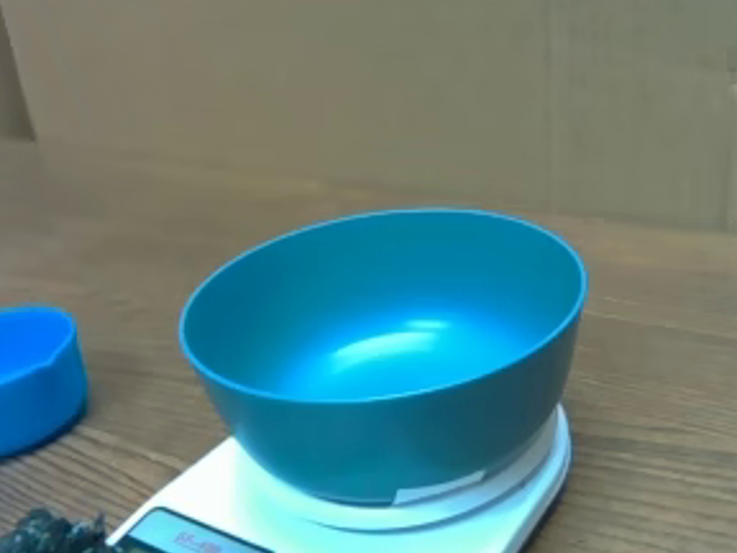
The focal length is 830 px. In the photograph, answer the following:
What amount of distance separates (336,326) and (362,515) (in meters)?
0.12

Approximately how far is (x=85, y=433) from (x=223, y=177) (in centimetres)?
41.7

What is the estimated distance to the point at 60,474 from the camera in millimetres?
444

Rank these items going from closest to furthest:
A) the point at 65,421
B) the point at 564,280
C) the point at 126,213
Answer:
1. the point at 564,280
2. the point at 65,421
3. the point at 126,213

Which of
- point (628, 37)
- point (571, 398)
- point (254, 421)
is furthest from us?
point (628, 37)

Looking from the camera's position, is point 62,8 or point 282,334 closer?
point 282,334

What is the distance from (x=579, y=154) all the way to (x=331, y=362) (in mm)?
327

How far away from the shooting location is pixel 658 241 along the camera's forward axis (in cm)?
59.7

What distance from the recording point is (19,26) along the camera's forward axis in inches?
38.83

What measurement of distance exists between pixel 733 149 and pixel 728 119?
2.3 cm

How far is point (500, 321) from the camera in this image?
403 mm

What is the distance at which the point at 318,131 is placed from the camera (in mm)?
798

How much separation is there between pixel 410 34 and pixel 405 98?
0.183 ft

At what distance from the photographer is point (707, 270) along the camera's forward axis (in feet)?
1.78

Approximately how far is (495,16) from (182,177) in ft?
1.22

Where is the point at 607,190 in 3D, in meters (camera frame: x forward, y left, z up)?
(0.646, -0.192, 0.069)

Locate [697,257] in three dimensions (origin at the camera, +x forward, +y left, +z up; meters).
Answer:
(0.566, -0.235, 0.014)

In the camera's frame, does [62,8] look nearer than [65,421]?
No

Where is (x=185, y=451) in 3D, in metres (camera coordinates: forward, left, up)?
(0.446, 0.090, -0.089)

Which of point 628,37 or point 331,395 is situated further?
point 628,37

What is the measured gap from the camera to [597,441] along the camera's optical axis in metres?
0.40

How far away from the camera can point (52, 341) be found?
501 mm

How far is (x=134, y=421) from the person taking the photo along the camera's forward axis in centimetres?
47.8
